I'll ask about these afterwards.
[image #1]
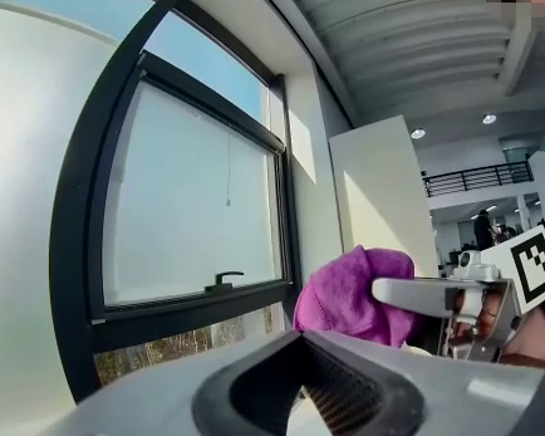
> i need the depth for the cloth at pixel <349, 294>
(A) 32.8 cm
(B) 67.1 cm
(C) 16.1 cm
C
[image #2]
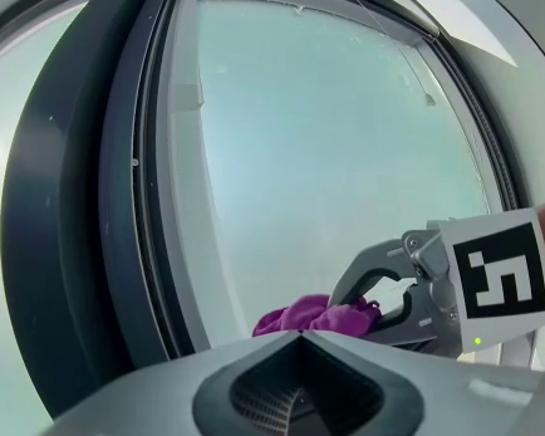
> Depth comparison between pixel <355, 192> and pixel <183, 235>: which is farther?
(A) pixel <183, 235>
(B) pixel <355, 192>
B
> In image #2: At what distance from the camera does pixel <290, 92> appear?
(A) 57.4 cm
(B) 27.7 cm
B
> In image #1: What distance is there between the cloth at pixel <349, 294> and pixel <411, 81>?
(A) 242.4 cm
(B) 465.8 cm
A
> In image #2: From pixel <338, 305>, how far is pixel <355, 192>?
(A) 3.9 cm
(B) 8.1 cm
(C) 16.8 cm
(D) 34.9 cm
C
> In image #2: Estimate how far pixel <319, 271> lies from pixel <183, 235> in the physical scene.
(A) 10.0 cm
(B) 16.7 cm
B
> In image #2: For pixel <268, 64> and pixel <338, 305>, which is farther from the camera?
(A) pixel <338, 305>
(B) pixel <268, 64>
B
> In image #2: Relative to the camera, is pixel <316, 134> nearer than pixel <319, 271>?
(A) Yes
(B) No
B
